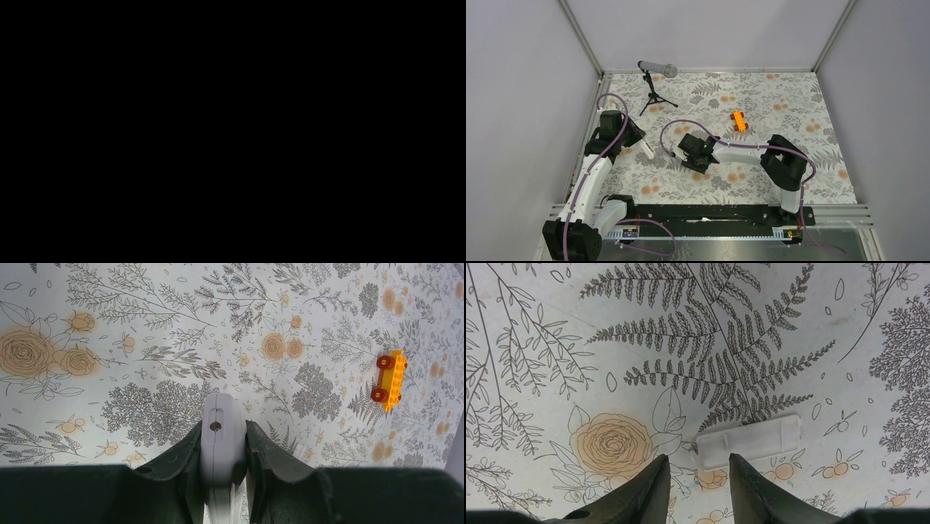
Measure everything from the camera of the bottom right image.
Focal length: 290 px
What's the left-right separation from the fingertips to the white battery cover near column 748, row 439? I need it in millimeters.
right by 26 millimeters
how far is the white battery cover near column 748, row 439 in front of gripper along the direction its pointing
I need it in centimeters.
1.1 centimeters
